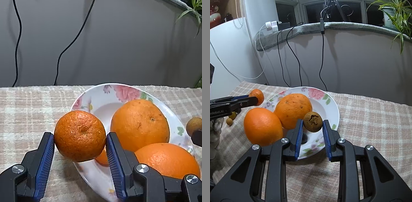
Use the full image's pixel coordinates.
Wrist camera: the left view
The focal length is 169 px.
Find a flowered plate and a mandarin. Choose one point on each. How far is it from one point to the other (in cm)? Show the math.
Flowered plate: pixel (97, 100), depth ≈ 21.9 cm
Mandarin: pixel (79, 136), depth ≈ 10.9 cm
Gap across the image ≈ 3.0 cm
Depth gap = 21.9 - 10.9 = 11.0 cm
Straight-line distance = sqrt(gap across the image^2 + depth gap^2) = sqrt(3.0^2 + 11.0^2) = 11.4 cm
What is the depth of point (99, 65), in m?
0.49
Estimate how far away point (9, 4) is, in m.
0.29
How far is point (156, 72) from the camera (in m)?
0.59
